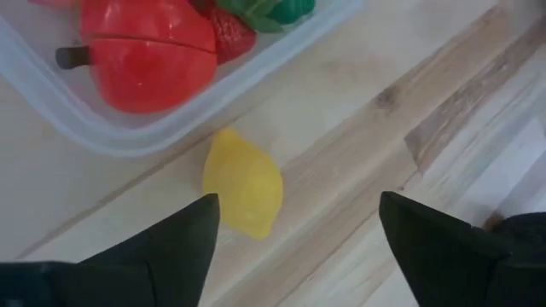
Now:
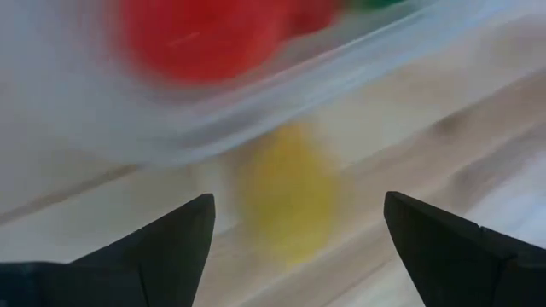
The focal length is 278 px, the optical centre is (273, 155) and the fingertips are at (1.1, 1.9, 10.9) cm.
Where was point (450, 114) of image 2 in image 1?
[388, 86]
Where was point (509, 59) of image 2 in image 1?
[430, 29]
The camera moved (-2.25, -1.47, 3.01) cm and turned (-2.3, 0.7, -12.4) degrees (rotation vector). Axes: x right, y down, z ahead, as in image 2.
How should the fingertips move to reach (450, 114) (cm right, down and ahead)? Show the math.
Match in image 1: (388, 86)
Lens distortion: small
With the camera's turn undone = (388, 86) rotated by (2.3, -0.7, 12.4) degrees = (398, 101)
Disparity in x = 398 − 450 = -52 px
Pixels from centre = 398 − 273 = 125 px
Depth = (focal length × move right − pixels from centre × move ahead) / disparity = (278 × (-2.25) − 125 × 3.01) / (-52) = (-625.5 − 376.25) / (-52) = -1001.75 / (-52) = 19.3 cm
Right of the camera = (x − centre x) × depth / focal length = (450 − 273) × 19.3 / 278 = 12.3 cm
Down from the camera = (y − centre y) × depth / focal length = (114 − 155) × 19.3 / 278 = -2.8 cm
Offset = (right, down, depth) − fingertips = (12.3, -2.8, 19.3) − (1.1, 1.9, 10.9) = (11.2, -4.7, 8.4) cm
Between the fingers? no
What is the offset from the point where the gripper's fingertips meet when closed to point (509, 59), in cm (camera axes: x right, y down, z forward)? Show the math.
Match in image 1: (430, 29)
Lens distortion: small
With the camera's turn undone = (430, 29) rotated by (2.3, -0.7, 12.4) degrees = (453, 53)
Disparity in x = 453 − 509 = -56 px
Pixels from centre = 453 − 273 = 180 px
Depth = (focal length × move right − pixels from centre × move ahead) / disparity = (278 × (-2.25) − 180 × 3.01) / (-56) = (-625.5 − 541.8) / (-56) = -1167.3 / (-56) = 20.8 cm
Right of the camera ≈ 17.9 cm
Down from the camera ≈ -7.4 cm
Offset = (right, down, depth) − fingertips = (17.9, -7.4, 20.8) − (1.1, 1.9, 10.9) = (16.8, -9.3, 9.9) cm
Between the fingers? no
